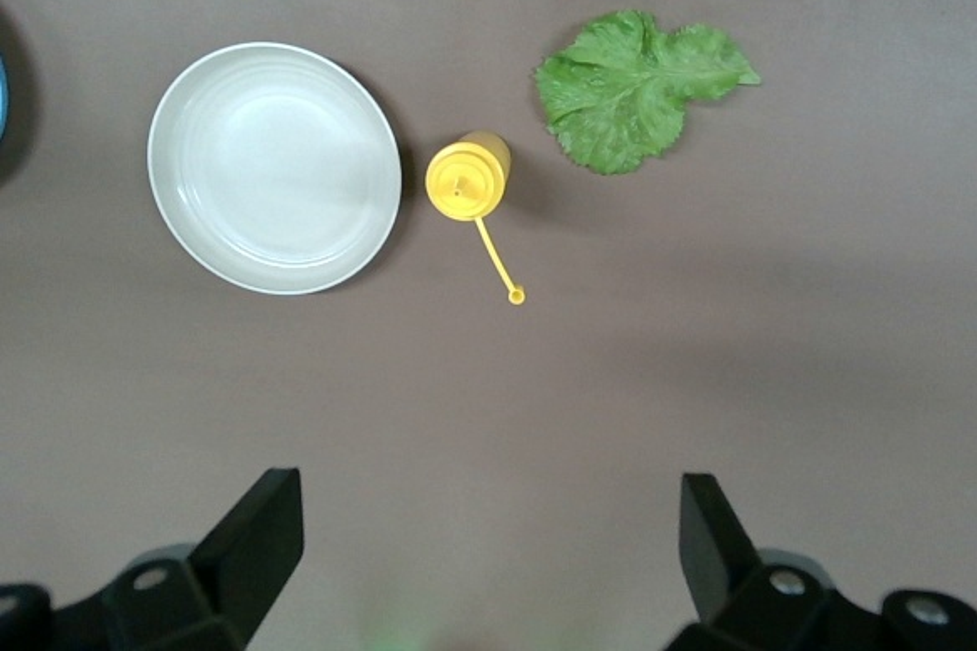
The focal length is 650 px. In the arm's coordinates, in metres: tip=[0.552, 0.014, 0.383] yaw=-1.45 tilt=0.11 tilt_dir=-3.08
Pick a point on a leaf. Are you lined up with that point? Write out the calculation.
Leaf: at (614, 91)
Spot straight below the gripper: (524, 221)
Gap right in the picture ≈ 0.072 m
Gap up in the picture ≈ 0.105 m
Picture right, in the arm's axes = (cos(yaw), sin(yaw)) = (cos(-1.45), sin(-1.45)) = (0.121, -0.993)
Picture up, in the arm's axes = (-sin(yaw), cos(yaw)) = (0.993, 0.121)
Move = gap right × picture right + gap up × picture up = 0.072 × (0.121, -0.993) + 0.105 × (0.993, 0.121) = (0.113, -0.059) m
Target = tip + move = (0.552, 0.014) + (0.113, -0.059) = (0.665, -0.045) m
Length of the move = √(0.113² + (-0.059)²) = 0.127 m
Lined up (within 0.02 m)? 0.127 ≥ 0.02, so no
